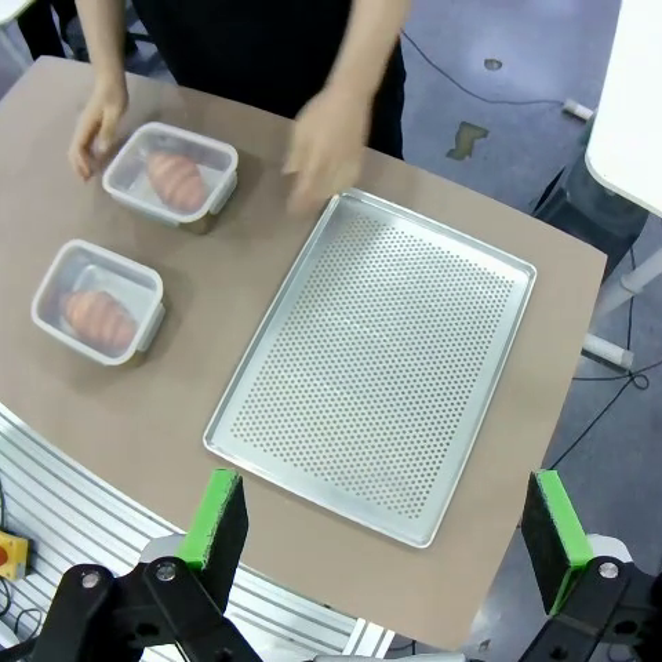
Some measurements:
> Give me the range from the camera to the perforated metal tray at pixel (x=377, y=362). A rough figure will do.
Around 0.63 metres.
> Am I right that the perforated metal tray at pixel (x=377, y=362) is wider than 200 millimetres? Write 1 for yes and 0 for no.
1
